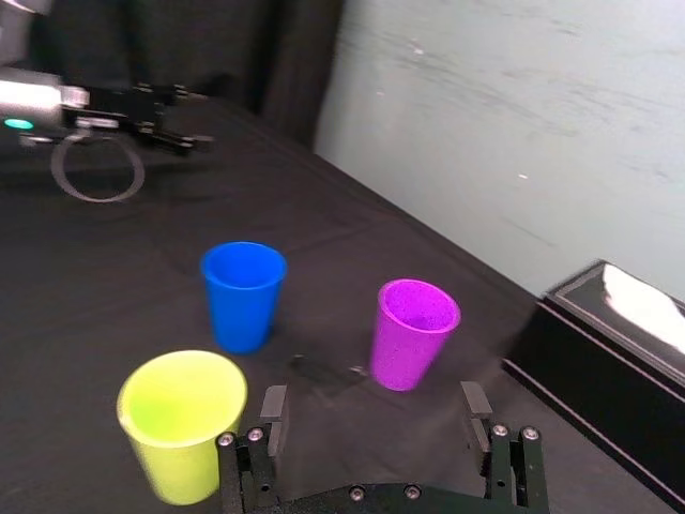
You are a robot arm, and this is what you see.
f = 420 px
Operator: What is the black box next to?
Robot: The black box is next to the pale wall.
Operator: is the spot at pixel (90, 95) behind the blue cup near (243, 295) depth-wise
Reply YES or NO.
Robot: YES
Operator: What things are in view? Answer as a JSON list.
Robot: ["blue cup", "yellow-green cup", "purple cup", "black box", "robot gripper", "another robot arm", "black cloth", "pale wall"]
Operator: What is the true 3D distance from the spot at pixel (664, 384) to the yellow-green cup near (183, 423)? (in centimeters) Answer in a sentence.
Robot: distance from the spot at pixel (664, 384) to the yellow-green cup near (183, 423) is roughly 33.9 cm
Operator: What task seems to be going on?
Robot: A robot seems to be getting ready to pick up or move objects on the table.
